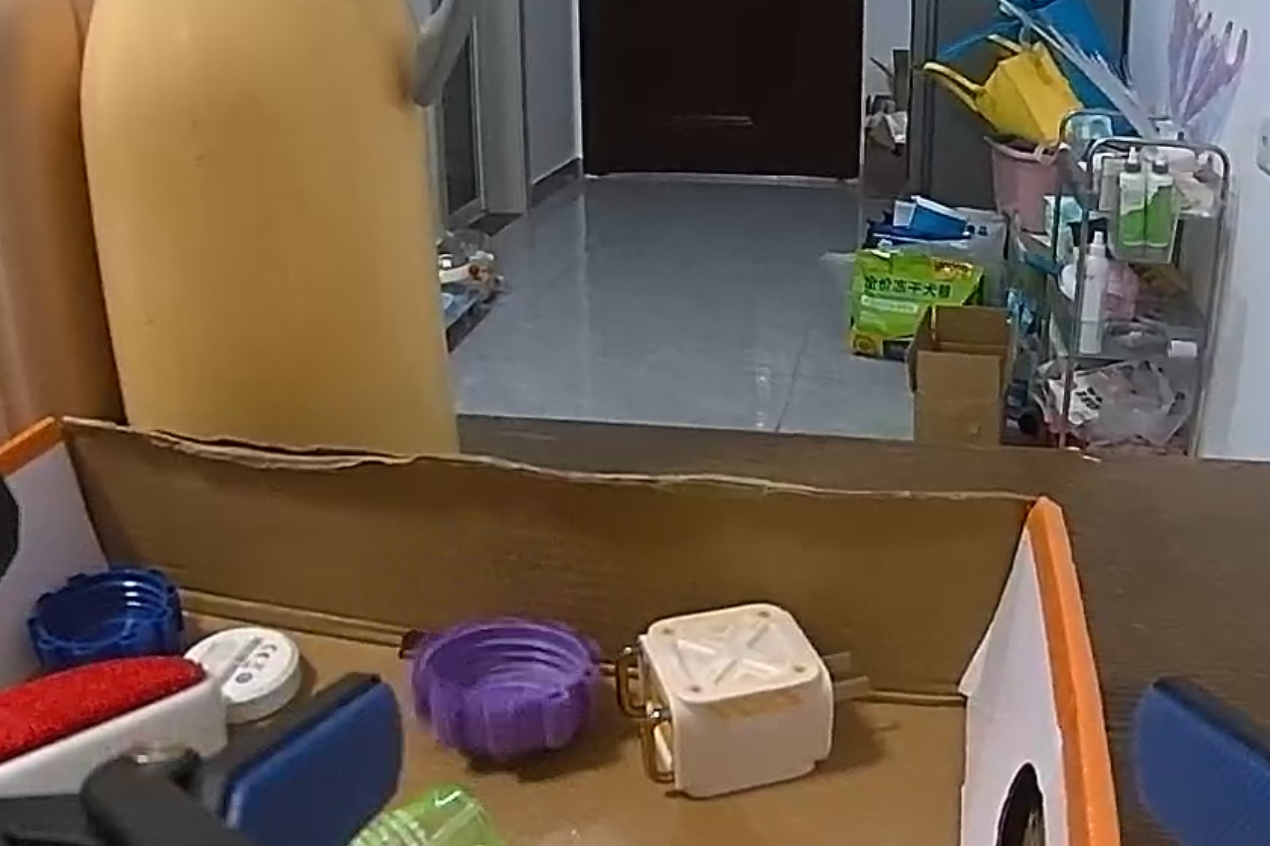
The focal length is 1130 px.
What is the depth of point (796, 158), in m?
4.52
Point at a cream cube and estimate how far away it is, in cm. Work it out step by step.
Position in the image: (740, 698)
Edges: (647, 715), (832, 683)
Apparent size = sqrt((832 - 647)**2 + (715 - 683)**2) = 188 px
True size ~ 4.8 cm
Depth = focal length * true size / apparent size = 1130 * 4.8 / 188 = 28.9 cm
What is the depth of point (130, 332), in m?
0.38
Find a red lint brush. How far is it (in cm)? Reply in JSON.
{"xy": [29, 713], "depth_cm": 22.1}
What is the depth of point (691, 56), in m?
4.42
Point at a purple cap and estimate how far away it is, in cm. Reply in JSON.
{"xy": [506, 683], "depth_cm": 29.8}
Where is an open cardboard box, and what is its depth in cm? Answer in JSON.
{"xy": [1051, 660], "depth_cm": 23.6}
